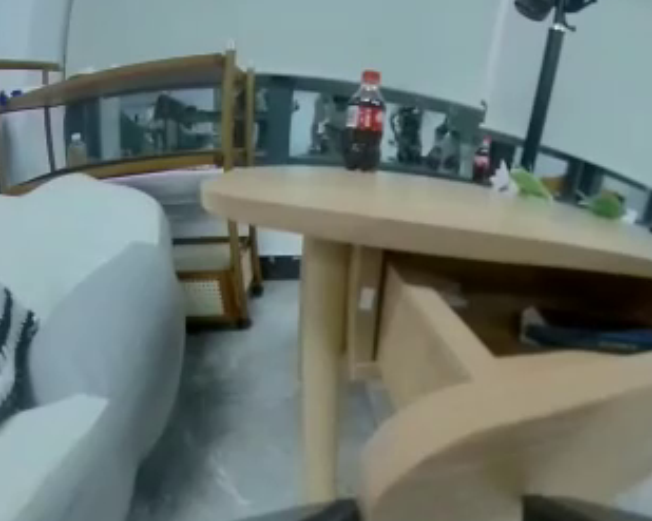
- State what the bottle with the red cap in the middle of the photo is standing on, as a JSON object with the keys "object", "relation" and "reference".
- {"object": "bottle with red cap", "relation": "on", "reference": "wooden table"}
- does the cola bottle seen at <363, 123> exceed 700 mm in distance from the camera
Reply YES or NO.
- NO
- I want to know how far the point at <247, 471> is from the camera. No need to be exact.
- 465 mm, roughly.
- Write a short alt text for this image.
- A soda bottle on a light wooden table with its drawer pulled open, beside a white seat.
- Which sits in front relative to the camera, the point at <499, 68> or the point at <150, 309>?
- That's the point at <150, 309>.
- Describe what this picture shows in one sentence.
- A light wooden table with an open drawer holds a bottle of dark soda and some flowers, with a white upholstered seat to the left and a wooden shelf rack behind.
